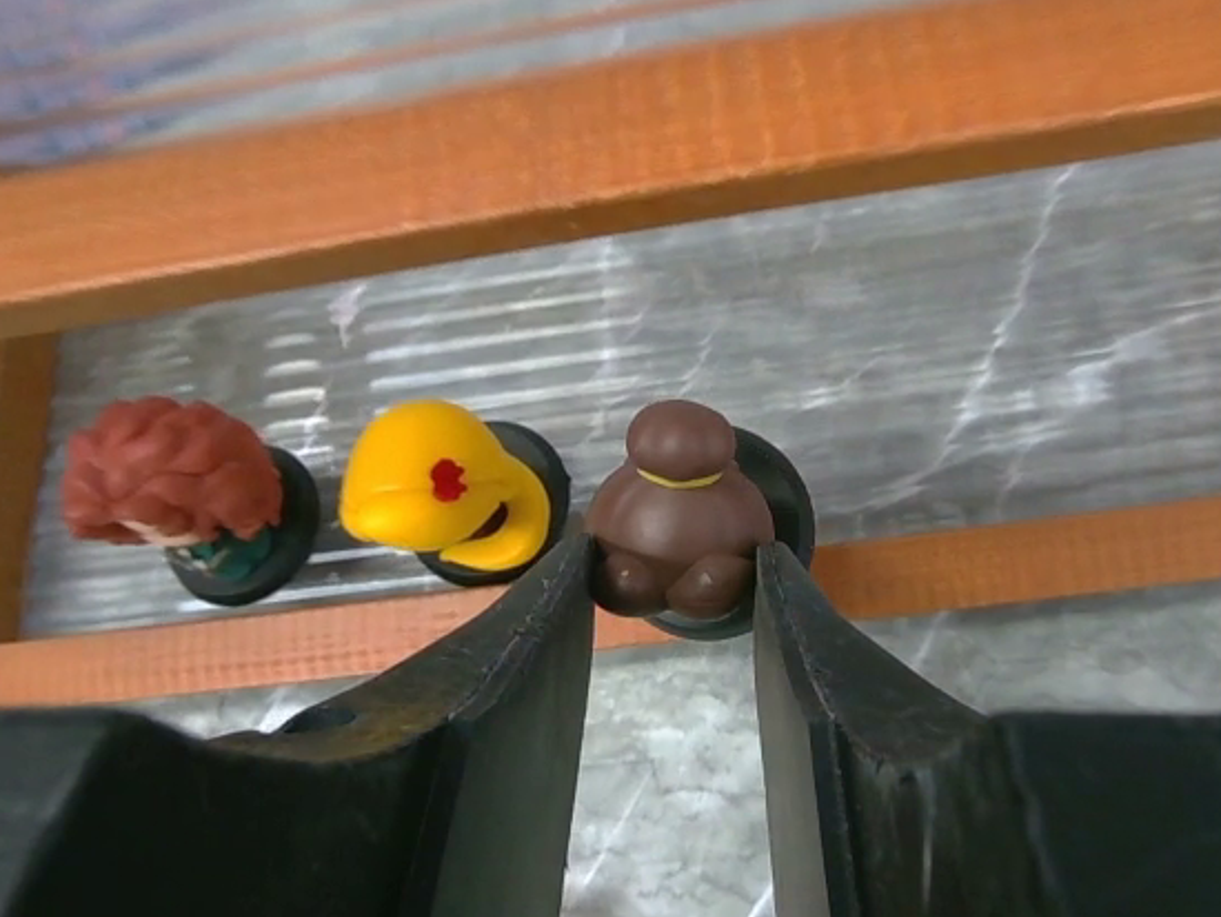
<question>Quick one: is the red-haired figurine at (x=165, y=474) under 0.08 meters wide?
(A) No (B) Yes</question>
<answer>(B)</answer>
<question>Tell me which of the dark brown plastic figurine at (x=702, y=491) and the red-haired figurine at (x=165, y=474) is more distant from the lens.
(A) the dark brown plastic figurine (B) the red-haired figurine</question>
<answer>(B)</answer>
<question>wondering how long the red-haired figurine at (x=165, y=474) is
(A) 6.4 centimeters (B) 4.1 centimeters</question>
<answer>(A)</answer>
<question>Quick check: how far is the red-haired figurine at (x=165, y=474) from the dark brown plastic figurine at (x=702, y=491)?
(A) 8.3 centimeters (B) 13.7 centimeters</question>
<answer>(B)</answer>
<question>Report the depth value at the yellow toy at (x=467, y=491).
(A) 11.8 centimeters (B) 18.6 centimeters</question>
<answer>(B)</answer>
